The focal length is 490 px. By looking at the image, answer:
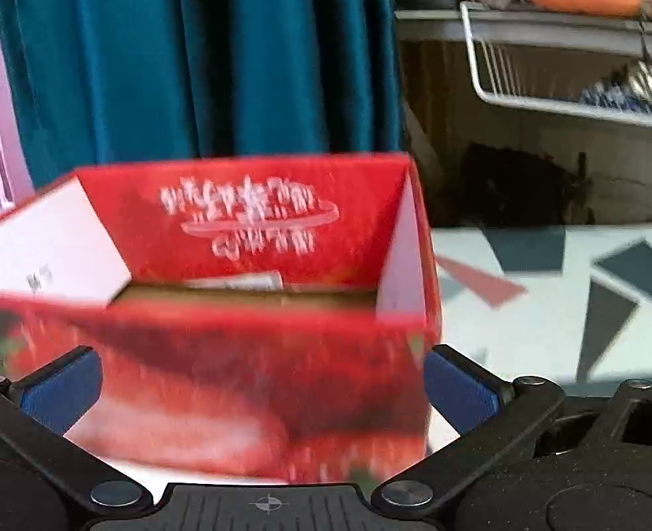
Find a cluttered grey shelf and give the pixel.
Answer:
[615,27]

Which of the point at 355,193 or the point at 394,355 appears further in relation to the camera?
the point at 355,193

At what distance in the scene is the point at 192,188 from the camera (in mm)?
396

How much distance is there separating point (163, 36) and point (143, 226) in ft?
0.736

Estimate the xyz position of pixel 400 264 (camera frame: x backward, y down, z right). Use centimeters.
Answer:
(-30.6, -0.1, 4.6)

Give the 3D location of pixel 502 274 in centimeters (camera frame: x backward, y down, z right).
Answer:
(-45.4, 1.1, 17.0)

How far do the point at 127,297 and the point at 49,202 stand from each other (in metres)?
0.109

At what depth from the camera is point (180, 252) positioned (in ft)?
1.380

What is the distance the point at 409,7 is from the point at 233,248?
0.364 metres

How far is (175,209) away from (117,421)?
228 millimetres

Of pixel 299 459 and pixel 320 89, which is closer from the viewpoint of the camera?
pixel 299 459

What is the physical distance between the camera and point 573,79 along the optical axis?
568 millimetres

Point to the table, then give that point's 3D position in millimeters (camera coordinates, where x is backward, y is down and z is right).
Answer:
(617, 299), at (-392, 35, 267)

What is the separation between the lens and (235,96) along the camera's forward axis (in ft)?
1.767

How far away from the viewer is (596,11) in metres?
0.411

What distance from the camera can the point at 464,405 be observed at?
0.109m

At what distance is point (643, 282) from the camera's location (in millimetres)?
414

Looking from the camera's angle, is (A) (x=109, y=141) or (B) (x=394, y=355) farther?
(A) (x=109, y=141)

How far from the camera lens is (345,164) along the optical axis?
1.216 ft
